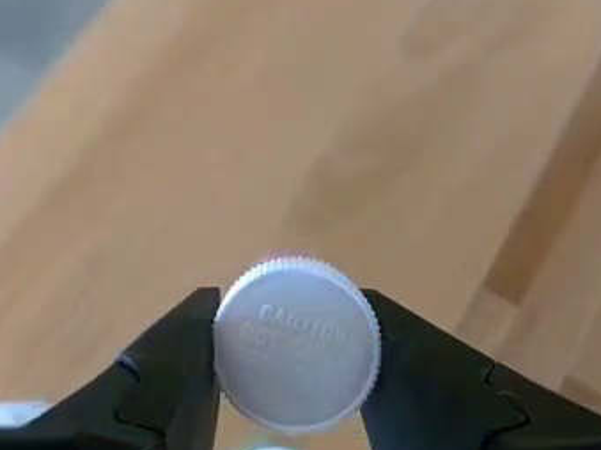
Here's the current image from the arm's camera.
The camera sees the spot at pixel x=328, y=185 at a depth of 24 cm.
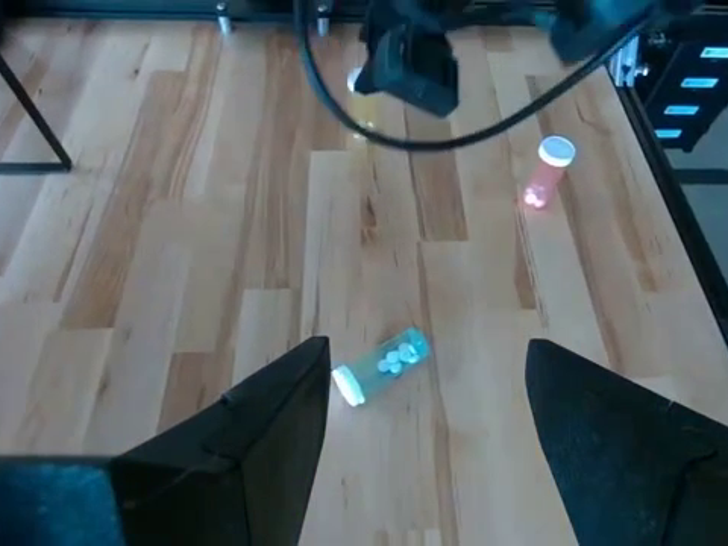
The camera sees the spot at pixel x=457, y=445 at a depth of 32 cm.
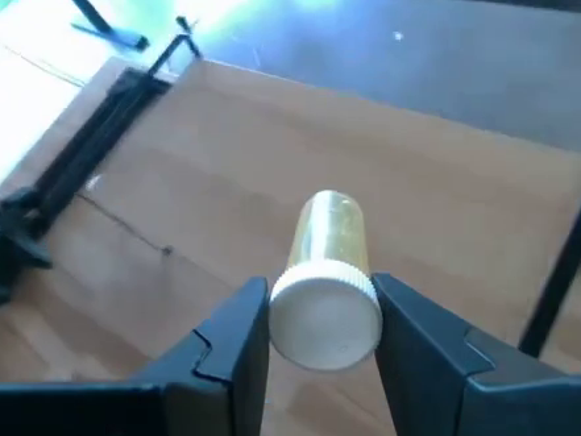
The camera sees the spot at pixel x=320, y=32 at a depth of 186 cm.
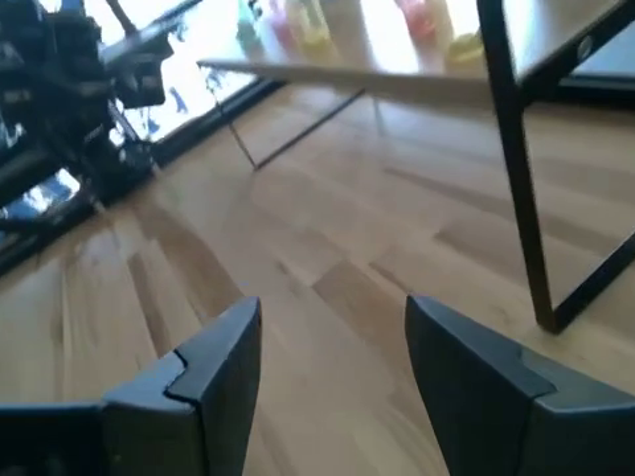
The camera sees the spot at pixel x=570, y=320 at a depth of 24 cm.
